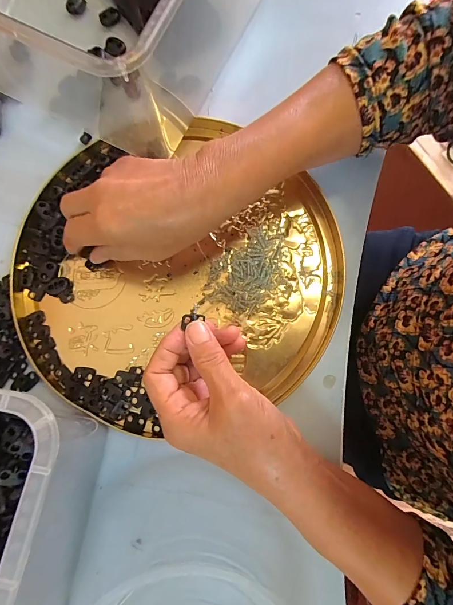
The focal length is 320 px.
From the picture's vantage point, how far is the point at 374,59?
0.237m

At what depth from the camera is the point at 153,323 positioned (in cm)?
30.3

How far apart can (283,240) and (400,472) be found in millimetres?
292

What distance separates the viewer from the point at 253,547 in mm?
261

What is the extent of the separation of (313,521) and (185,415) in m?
0.106

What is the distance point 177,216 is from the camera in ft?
0.795

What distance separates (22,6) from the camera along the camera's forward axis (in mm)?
360

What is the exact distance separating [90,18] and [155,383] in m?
0.402

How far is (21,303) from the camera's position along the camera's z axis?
30.9cm

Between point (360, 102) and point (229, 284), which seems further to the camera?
point (229, 284)

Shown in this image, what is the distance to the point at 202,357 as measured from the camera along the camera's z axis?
22.0cm

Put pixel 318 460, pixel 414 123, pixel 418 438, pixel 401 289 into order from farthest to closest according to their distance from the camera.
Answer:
pixel 401 289
pixel 418 438
pixel 414 123
pixel 318 460

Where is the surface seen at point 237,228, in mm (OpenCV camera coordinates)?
(11, -72, 319)

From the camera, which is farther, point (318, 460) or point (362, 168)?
point (362, 168)

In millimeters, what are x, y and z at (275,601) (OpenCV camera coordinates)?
(39, 237, 248)

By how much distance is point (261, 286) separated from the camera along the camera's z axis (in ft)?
0.992

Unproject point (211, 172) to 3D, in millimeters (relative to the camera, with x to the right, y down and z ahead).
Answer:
(-11, -93, 237)

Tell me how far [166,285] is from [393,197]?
2.080 feet

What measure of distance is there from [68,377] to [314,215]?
0.276m

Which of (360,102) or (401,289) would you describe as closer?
(360,102)

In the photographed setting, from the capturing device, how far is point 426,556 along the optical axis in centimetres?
21.9

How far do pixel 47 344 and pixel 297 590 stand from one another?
300 mm

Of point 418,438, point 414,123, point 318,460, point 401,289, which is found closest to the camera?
point 318,460
